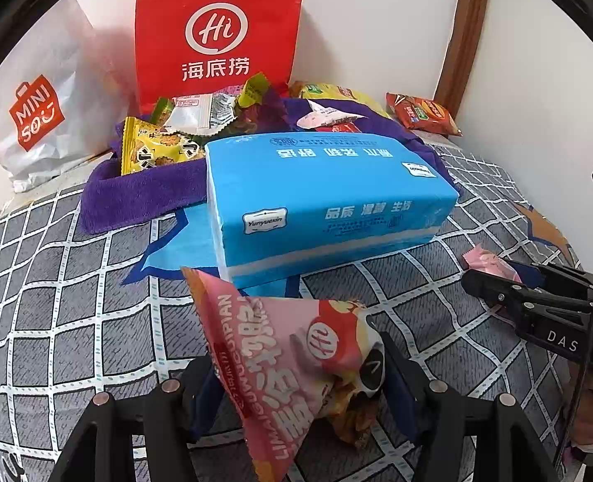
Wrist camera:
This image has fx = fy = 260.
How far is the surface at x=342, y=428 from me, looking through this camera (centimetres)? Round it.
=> 8 cm
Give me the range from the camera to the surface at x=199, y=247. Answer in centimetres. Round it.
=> 16 cm
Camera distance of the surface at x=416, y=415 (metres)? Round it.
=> 0.06 m
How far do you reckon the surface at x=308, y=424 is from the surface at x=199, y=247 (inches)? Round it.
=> 5 in
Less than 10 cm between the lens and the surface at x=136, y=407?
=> Yep
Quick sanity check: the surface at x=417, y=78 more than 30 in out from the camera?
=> Nope
